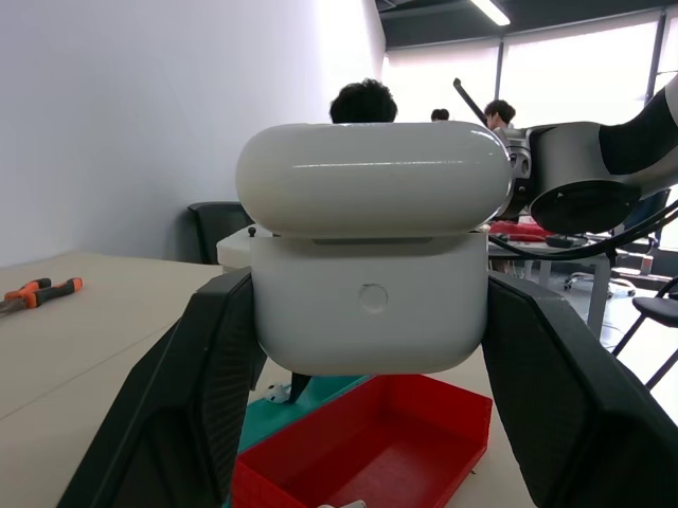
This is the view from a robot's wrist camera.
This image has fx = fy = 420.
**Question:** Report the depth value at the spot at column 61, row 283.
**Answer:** 654 millimeters

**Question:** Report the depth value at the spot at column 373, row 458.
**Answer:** 259 millimeters

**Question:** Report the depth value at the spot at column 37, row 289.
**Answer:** 570 millimeters

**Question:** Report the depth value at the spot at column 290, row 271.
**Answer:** 85 millimeters

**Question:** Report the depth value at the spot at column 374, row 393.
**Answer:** 300 millimeters

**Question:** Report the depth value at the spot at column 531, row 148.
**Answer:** 323 millimeters

